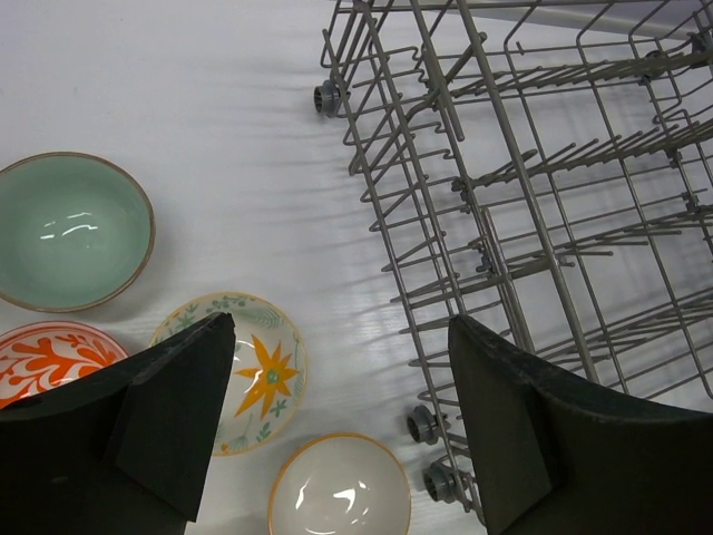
Prompt: which is nearer, the point at (647, 490) or the point at (218, 336)
Response: point at (647, 490)

Prompt: The point at (624, 307) closer than the point at (272, 116)? Return a boolean.
Response: false

Prompt: Find the depth of the point at (353, 159). (Unit: inches) Number only.
Response: 17.5

Prompt: Give an estimate of the distance between the point at (624, 307) and the point at (218, 336). (Unit: inches) Number only.
Response: 20.2

Prompt: Need the closer of the point at (343, 368) and the point at (664, 224) to the camera.
Response: point at (343, 368)

Prompt: what's the real distance the point at (664, 224) to the point at (272, 116)
(Unit: inches) Number only.
Response: 19.4

